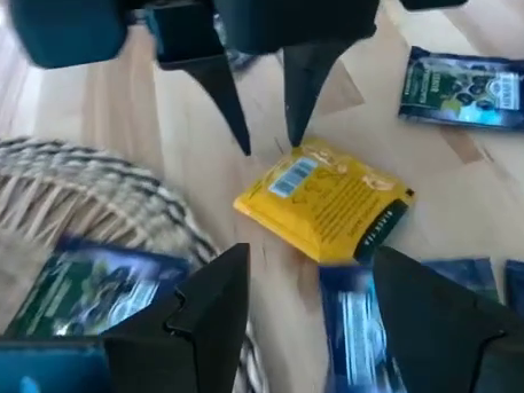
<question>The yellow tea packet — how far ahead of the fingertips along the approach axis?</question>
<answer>about 7.6 centimetres</answer>
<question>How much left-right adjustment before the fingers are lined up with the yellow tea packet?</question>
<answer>0.9 centimetres right</answer>
